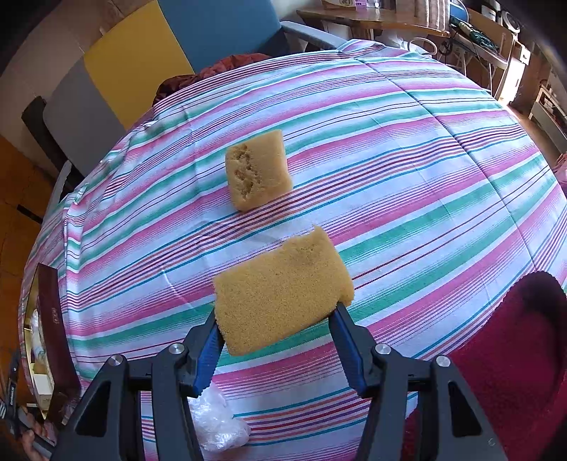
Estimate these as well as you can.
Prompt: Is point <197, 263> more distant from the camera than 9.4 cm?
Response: Yep.

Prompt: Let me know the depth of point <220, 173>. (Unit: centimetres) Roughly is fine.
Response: About 24 cm.

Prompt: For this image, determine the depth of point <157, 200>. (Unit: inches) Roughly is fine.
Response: About 10 in.

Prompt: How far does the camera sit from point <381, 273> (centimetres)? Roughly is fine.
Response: About 16 cm.

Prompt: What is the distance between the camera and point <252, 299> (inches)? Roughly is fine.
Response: About 4 in.

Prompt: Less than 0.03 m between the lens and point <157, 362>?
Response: Nope.

